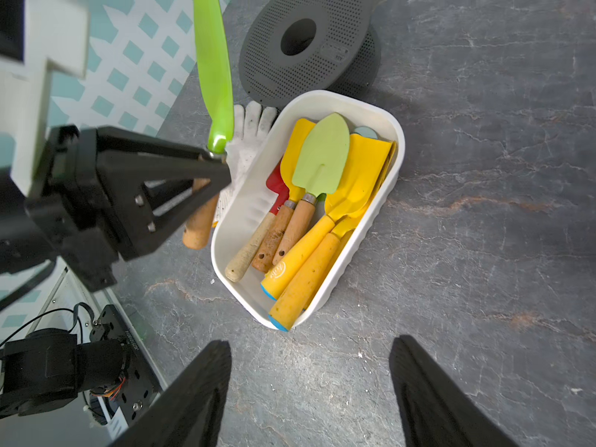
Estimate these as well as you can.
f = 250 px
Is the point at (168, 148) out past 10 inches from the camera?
No
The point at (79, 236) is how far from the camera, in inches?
5.5 inches
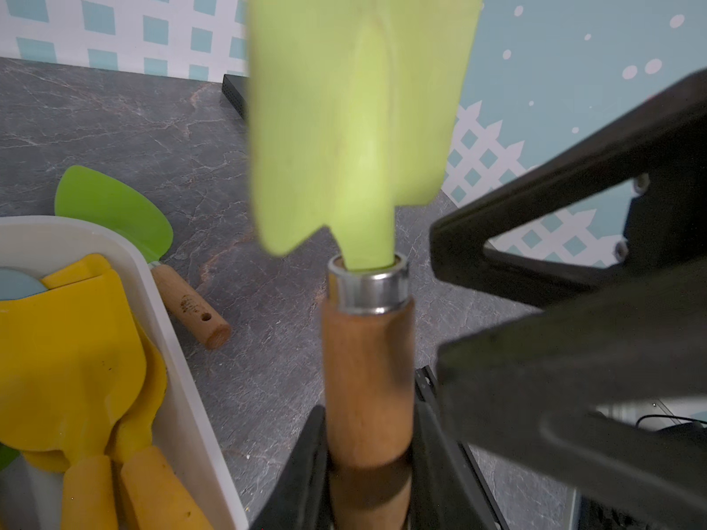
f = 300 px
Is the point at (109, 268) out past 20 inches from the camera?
No
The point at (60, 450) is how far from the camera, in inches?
6.4 inches
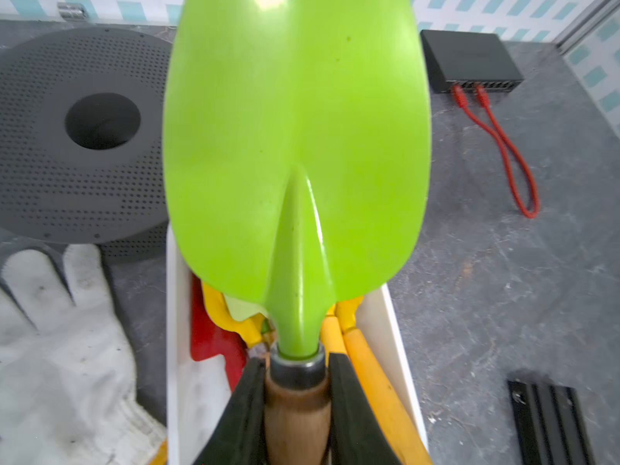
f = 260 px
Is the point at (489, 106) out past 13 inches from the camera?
Yes
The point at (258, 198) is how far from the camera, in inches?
2.4 inches
